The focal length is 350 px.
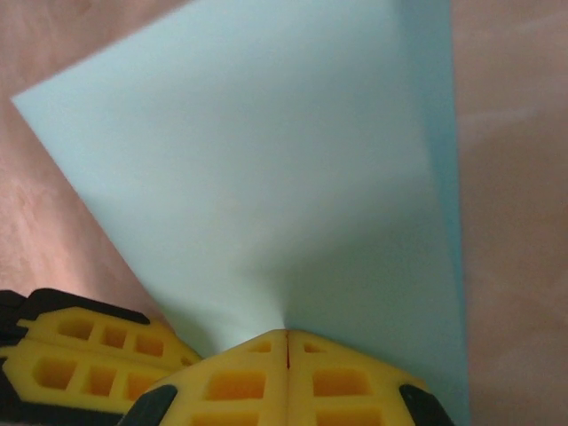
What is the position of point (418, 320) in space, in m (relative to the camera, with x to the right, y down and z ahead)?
(0.027, 0.021, 0.069)

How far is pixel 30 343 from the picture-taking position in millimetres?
96

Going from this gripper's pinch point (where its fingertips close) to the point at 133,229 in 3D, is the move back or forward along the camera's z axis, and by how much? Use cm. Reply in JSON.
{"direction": "forward", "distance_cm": 3.8}

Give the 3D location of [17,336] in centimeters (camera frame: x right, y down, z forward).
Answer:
(-7.4, 3.3, 9.6)

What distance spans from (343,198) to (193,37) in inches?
2.14

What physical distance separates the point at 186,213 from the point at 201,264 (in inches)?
0.64

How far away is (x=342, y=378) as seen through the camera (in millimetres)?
72

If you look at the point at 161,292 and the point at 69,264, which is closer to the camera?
the point at 161,292

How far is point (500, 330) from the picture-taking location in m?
0.063

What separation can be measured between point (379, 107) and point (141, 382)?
0.328 feet

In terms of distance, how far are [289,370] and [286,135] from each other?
48mm

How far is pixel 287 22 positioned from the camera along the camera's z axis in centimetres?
6.6

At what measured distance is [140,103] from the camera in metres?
0.107

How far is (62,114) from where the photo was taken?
150mm

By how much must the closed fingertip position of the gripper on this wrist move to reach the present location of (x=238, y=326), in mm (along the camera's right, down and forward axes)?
(-14, -3, 11)

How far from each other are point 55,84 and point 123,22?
0.195 ft

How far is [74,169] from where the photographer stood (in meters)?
0.153

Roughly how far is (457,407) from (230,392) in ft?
0.153

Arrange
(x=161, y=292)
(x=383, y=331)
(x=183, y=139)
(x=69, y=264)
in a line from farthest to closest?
(x=69, y=264), (x=161, y=292), (x=183, y=139), (x=383, y=331)

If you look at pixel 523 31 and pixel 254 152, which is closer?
pixel 523 31

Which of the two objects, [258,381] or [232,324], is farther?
[232,324]

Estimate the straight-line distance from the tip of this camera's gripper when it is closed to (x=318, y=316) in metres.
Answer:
0.017

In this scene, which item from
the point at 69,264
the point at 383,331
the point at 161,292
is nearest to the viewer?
the point at 383,331

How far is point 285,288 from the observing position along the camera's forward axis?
0.086m

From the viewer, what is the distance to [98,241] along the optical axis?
0.159 m

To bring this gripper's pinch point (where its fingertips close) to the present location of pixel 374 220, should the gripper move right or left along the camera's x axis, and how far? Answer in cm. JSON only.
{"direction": "right", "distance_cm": 1.7}

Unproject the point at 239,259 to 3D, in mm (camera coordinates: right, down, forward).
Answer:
(-12, 11, 94)
